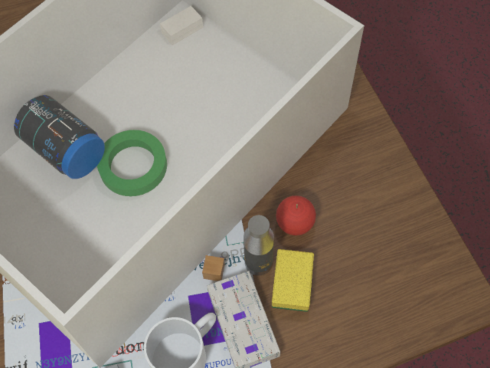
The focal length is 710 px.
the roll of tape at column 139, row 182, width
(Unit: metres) That'd be about 0.112 metres.
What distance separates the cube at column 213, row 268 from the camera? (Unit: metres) The camera is 1.087 metres from the cube at column 213, row 268.
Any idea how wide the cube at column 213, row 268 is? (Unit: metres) Probably around 0.029 metres.
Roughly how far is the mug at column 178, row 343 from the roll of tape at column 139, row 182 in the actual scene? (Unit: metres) Roughly 0.268 metres.
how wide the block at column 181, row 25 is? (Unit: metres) Close to 0.046 metres.
